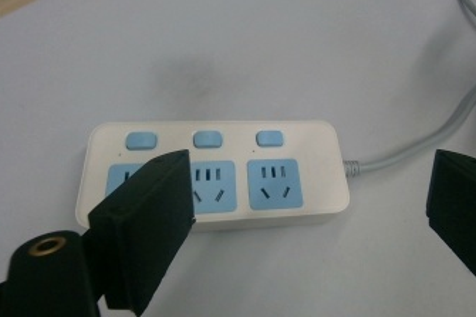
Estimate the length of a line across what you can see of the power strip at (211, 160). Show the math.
Real span ≈ 7.2 cm
Endpoints: (211, 123), (212, 230)
Span in pixels = √((212 - 211)² + (230 - 123)²) = 107 px
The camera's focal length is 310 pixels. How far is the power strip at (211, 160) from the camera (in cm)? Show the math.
Distance = focal length · real span / span in pixels = 310 · 7.2 / 107 = 20.9 cm
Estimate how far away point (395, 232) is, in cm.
23.1
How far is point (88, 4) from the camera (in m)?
0.286
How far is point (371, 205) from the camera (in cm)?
23.8
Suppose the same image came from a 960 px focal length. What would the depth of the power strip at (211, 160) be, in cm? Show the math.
Distance = focal length · real span / span in pixels = 960 · 7.2 / 107 = 64.6 cm
